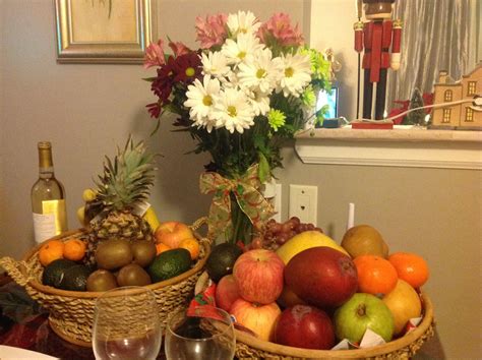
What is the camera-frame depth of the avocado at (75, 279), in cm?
85.4
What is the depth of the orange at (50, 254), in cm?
97.6
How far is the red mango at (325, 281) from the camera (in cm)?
72.2
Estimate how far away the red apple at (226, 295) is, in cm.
81.2
